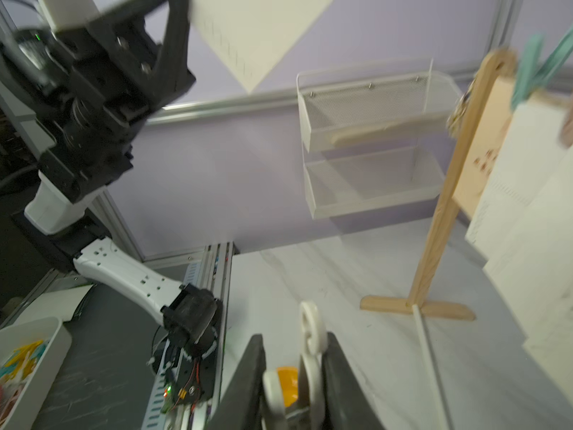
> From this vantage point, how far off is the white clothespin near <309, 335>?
82 millimeters
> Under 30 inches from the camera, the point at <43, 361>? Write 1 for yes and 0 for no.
1
